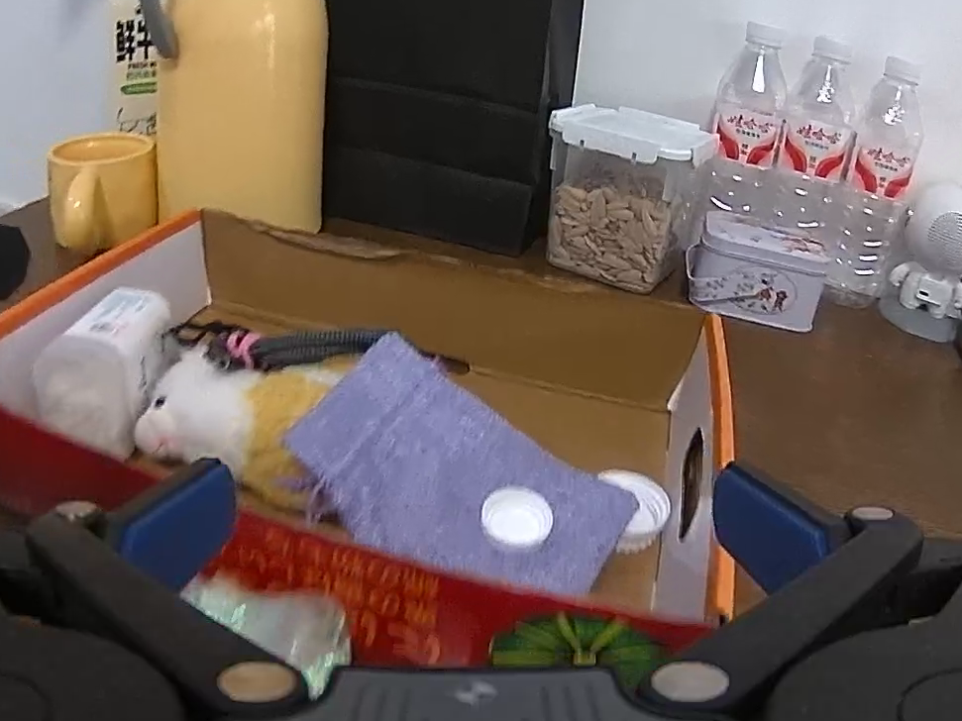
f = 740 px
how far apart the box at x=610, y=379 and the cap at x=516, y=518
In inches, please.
Around 6 inches
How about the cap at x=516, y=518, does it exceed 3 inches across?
Nope
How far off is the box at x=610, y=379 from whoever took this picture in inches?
Around 17 inches
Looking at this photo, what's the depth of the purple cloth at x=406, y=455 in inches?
Around 12 inches
